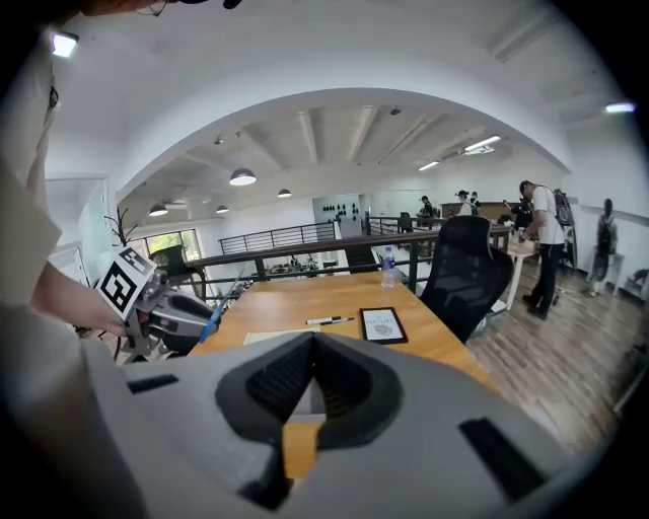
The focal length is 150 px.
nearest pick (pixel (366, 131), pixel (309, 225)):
Pixel (366, 131).
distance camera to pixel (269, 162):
4.44 m.
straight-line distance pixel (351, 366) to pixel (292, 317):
0.65 m.
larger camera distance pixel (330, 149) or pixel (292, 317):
Pixel (330, 149).
